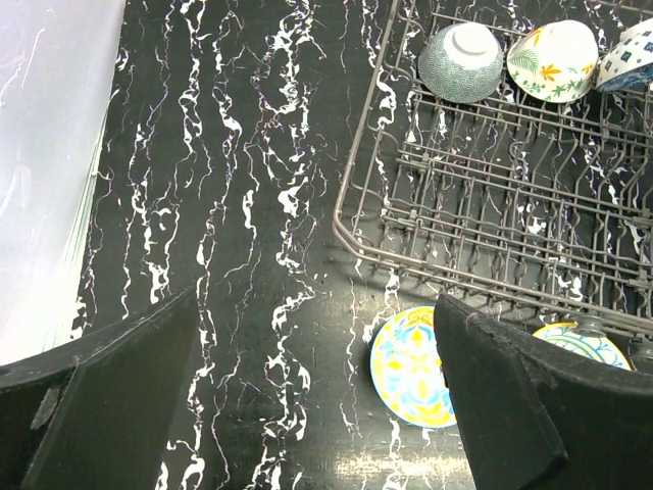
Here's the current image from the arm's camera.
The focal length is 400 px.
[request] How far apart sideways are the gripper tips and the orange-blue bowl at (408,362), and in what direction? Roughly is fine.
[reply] 10 cm to the right
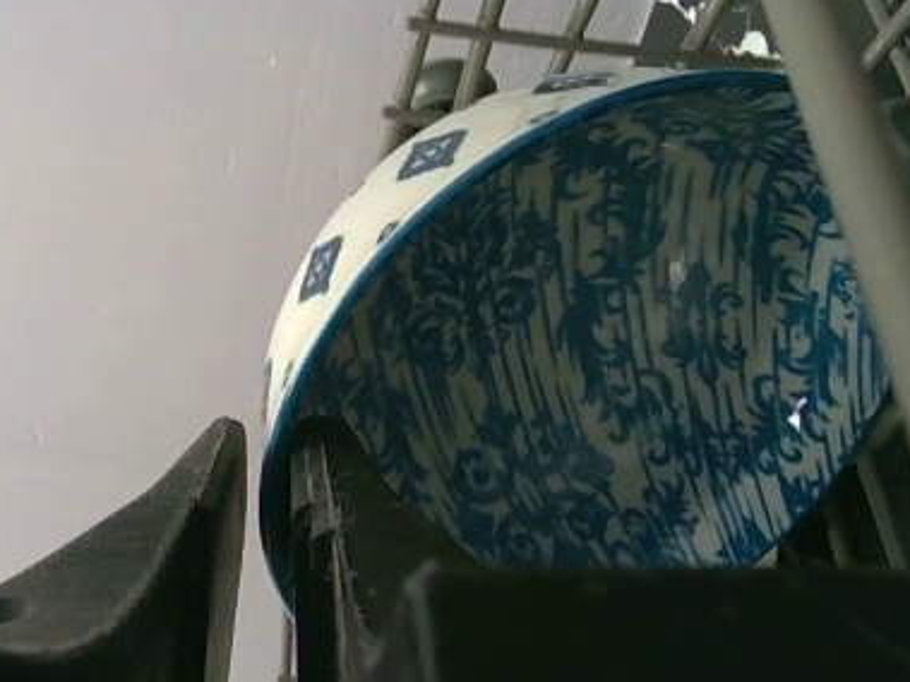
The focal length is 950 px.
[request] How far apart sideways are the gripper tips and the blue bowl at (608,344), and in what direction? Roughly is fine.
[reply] 6 cm to the right
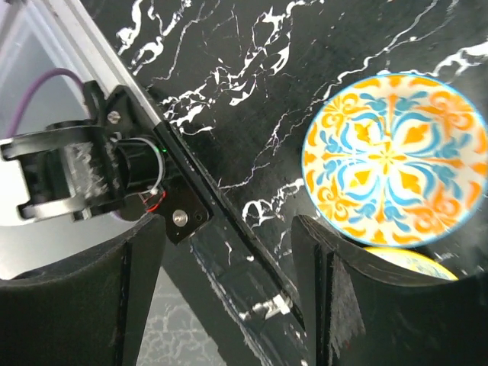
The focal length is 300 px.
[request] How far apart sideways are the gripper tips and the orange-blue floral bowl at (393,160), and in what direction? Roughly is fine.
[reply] 13 cm to the right
